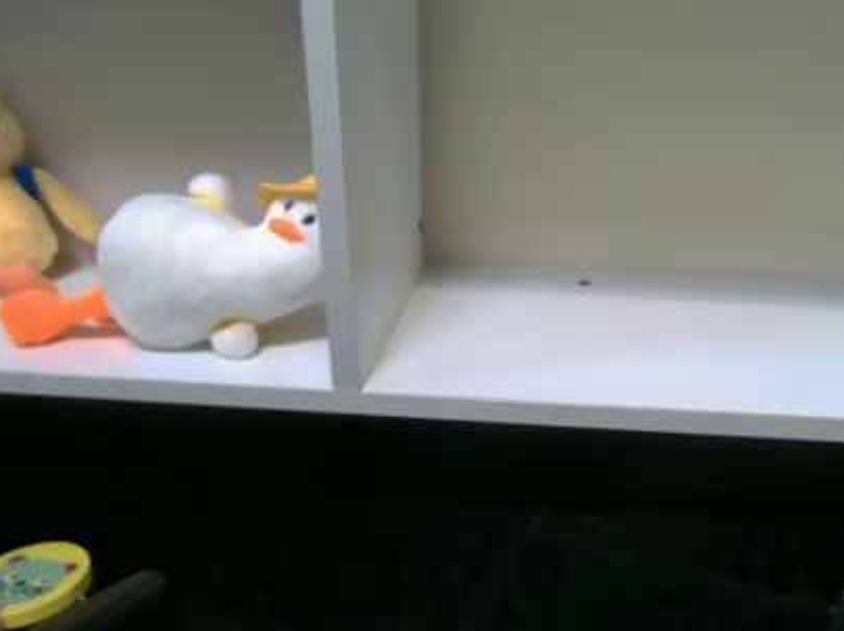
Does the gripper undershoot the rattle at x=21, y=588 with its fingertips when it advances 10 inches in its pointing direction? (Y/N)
N

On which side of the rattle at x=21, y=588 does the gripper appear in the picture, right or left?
Right

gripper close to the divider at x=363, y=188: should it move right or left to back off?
Right

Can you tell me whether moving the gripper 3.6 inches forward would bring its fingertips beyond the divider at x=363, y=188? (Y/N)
N

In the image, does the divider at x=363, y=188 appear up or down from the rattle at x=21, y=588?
Up

